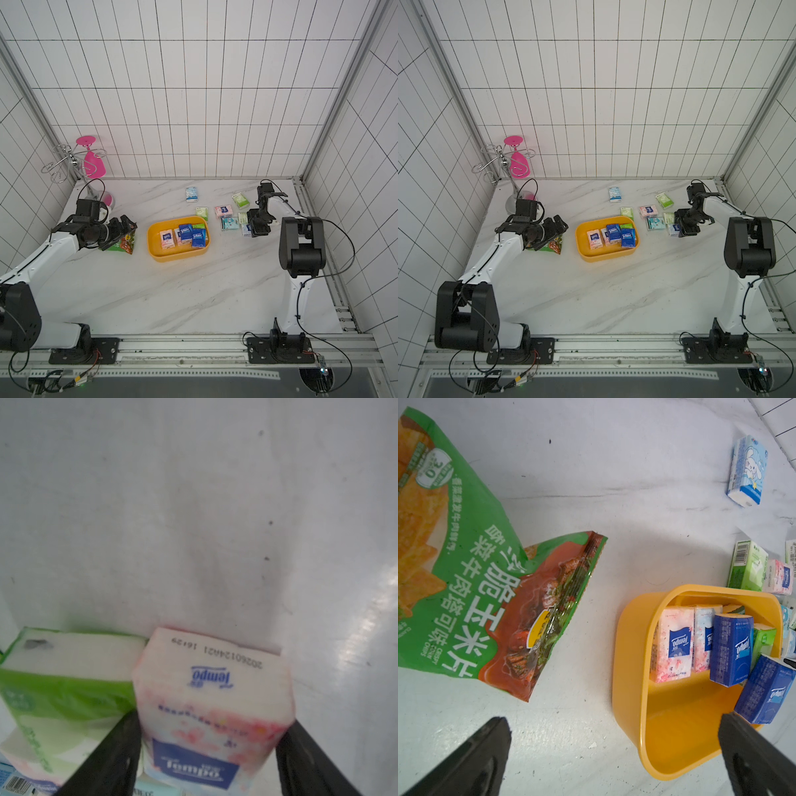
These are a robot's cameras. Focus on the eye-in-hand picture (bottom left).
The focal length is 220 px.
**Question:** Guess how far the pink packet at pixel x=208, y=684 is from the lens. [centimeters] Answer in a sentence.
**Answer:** The depth of the pink packet at pixel x=208, y=684 is 7.6 cm.

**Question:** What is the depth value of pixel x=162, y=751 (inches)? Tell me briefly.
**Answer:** In camera coordinates, pixel x=162, y=751 has a depth of 3.6 in.

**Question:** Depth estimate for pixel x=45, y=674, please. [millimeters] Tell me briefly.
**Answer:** Measured from the camera, pixel x=45, y=674 is 82 mm away.

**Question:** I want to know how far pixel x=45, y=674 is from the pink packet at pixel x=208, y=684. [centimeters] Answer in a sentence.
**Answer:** The direct distance between pixel x=45, y=674 and the pink packet at pixel x=208, y=684 works out to 5.8 cm.

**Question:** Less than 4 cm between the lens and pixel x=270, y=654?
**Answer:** no

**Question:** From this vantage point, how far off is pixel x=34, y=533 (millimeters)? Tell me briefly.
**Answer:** Pixel x=34, y=533 sits 85 mm from the camera.

